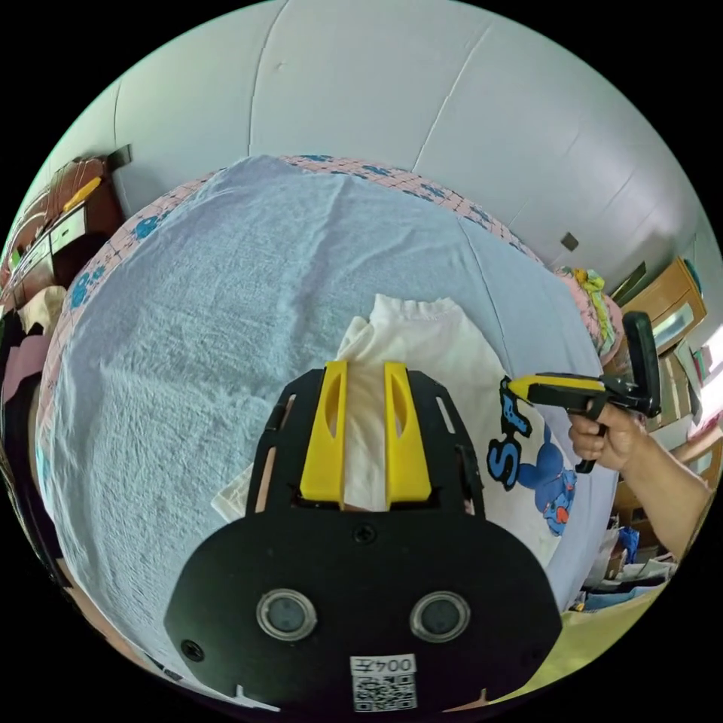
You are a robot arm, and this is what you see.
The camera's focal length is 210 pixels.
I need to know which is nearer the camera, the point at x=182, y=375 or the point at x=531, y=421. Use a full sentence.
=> Of the point at x=182, y=375 and the point at x=531, y=421, the shallower in depth is the point at x=182, y=375.
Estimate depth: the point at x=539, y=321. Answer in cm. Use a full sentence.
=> The distance between the lens and the point at x=539, y=321 is 34.7cm.
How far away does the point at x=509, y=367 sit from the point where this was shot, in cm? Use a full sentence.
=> Along the camera's viewing axis, the point at x=509, y=367 is 25.7cm out.
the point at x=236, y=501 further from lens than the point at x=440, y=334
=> No.
